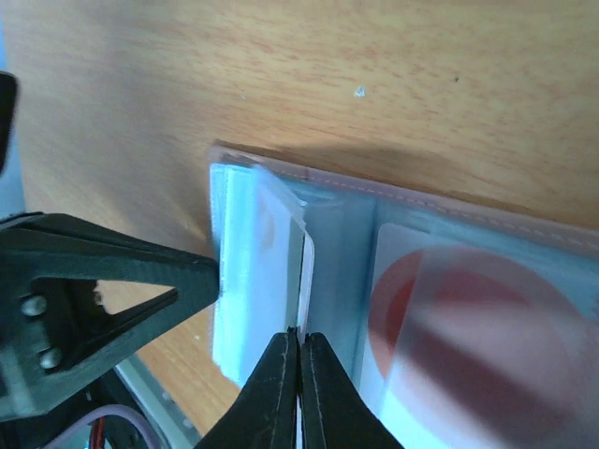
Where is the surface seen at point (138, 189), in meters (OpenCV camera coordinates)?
(-0.092, -0.019, 0.214)

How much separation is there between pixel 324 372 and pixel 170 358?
0.18m

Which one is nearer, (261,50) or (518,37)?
(518,37)

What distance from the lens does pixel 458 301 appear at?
9.3 cm

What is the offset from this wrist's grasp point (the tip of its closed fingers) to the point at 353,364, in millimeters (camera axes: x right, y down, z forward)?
(18, 13, 25)

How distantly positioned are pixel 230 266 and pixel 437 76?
10.2 centimetres

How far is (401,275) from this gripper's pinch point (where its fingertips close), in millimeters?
35

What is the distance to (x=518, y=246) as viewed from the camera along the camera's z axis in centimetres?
8.1

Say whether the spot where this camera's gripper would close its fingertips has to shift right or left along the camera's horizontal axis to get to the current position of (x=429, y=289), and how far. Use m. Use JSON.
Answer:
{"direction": "right", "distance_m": 0.035}

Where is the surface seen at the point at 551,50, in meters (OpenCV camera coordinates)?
(0.050, -0.034, 0.072)

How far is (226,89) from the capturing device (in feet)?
0.47

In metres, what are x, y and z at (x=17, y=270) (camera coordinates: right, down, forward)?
(-0.093, 0.016, 0.121)

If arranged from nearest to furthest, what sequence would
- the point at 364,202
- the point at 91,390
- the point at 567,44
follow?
the point at 567,44 < the point at 364,202 < the point at 91,390

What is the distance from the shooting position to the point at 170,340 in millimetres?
221

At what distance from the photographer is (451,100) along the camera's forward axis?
0.09 metres

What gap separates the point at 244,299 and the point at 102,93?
16.8 centimetres

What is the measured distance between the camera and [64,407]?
0.29 meters

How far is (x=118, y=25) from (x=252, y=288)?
0.16 m

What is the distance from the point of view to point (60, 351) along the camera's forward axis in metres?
0.14

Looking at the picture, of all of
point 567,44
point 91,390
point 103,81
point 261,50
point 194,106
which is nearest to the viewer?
point 567,44

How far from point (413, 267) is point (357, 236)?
0.059ft

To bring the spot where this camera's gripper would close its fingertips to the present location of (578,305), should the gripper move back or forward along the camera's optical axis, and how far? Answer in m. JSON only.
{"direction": "back", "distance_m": 0.021}

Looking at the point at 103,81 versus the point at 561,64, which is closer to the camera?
the point at 561,64

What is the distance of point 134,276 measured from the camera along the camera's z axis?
0.14 m

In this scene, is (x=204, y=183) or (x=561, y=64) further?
(x=204, y=183)

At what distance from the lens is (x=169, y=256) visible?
146mm
